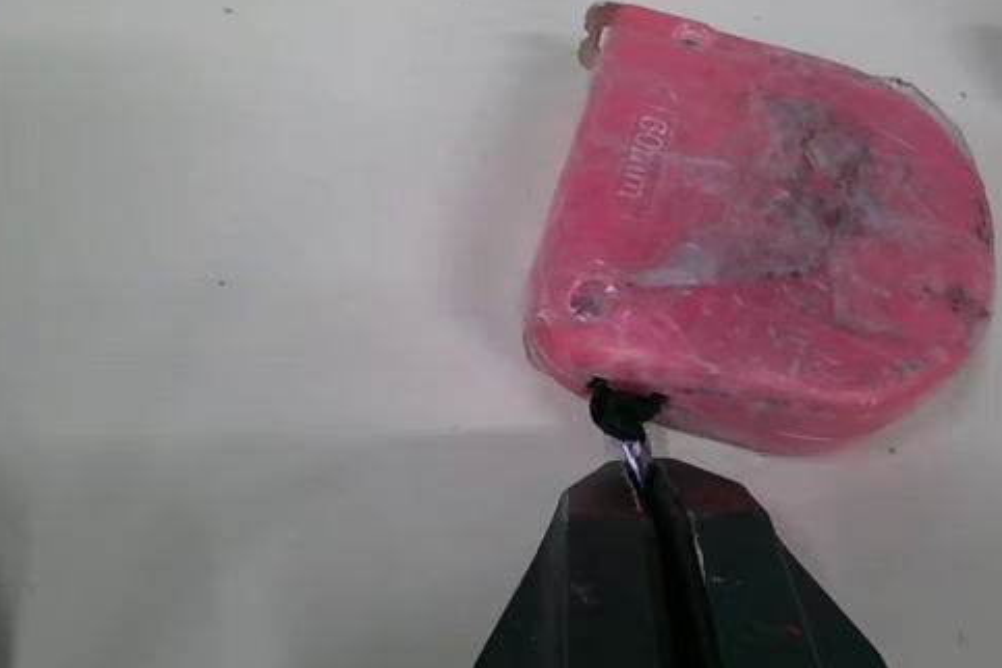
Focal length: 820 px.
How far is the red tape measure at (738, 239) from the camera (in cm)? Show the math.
Actual size ≈ 5.3 cm
Edge pixels: (557, 190), (989, 308)
Apparent size = √((989 - 557)² + (308 - 190)²) = 448 px
Distance from the camera = focal length × actual size / apparent size = 820 × 5.3 / 448 = 9.7 cm
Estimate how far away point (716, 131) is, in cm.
10.1
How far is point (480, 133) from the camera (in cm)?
11.4
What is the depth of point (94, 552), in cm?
8.7
